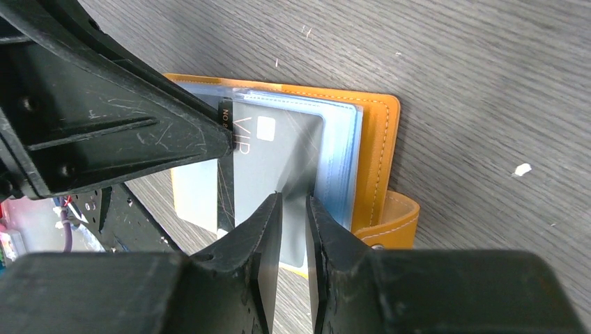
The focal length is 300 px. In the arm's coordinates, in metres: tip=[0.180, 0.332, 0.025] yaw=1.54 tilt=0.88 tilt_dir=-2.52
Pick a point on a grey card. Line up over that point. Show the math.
Grey card: pixel (268, 149)
Where the gripper would land: (293, 200)
Gap right in the picture ≈ -0.014 m
Gap up in the picture ≈ 0.025 m
Picture right, in the arm's axes = (cos(yaw), sin(yaw)) = (cos(1.54), sin(1.54)) = (0.031, 1.000)
Picture up, in the arm's axes = (-sin(yaw), cos(yaw)) = (-1.000, 0.031)
Move = gap right · picture right + gap up · picture up = -0.014 · (0.031, 1.000) + 0.025 · (-1.000, 0.031) = (-0.025, -0.013) m
Target = tip + move = (0.180, 0.332) + (-0.025, -0.013) = (0.155, 0.319) m
Length of the move = √((-0.025)² + (-0.013)²) = 0.028 m
Lined up already (within 0.02 m)? 0.028 ≥ 0.02, so no
